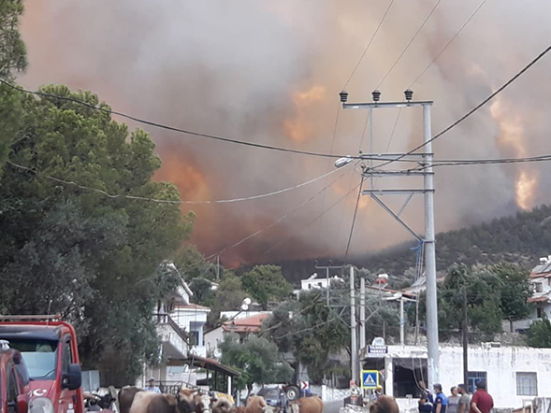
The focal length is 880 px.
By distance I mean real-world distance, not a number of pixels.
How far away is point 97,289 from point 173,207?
502 centimetres

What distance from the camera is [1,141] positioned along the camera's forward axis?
2029 centimetres

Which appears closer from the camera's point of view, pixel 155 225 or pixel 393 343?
pixel 155 225

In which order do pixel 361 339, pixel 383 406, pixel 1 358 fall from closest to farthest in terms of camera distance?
pixel 1 358
pixel 383 406
pixel 361 339

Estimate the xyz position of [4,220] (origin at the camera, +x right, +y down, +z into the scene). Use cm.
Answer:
(-990, 53, 3204)

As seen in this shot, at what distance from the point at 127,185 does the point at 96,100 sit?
3.79 m

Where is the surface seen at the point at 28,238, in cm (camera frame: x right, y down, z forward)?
(-904, 118, 3215)

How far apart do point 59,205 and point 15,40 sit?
33.7 feet

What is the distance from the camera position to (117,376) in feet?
141

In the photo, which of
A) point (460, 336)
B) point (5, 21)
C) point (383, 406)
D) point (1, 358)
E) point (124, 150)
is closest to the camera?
point (1, 358)

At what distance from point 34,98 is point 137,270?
25.9ft

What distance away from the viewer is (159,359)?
148 feet

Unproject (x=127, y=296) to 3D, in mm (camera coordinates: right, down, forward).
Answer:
(-6345, 3873, 37788)

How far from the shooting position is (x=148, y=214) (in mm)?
35692

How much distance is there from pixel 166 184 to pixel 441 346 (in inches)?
932

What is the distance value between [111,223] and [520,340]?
55.1 meters

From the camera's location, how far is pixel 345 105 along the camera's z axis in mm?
28834

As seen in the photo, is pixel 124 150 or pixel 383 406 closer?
pixel 383 406

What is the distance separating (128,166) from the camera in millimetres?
36403

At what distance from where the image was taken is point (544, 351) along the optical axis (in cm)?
5354

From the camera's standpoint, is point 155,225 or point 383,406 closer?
point 383,406

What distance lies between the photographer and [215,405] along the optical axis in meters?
27.0

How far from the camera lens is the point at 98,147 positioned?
1281 inches
